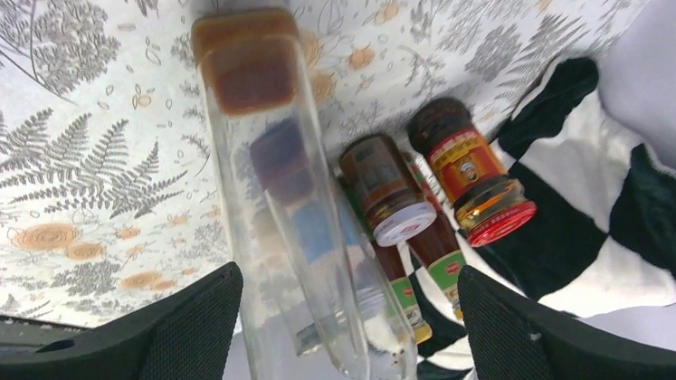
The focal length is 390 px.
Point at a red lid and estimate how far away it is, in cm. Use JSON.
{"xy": [510, 217], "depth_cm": 32.8}
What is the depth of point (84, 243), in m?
0.331
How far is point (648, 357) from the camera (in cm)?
6.2
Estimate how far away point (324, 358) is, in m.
0.162
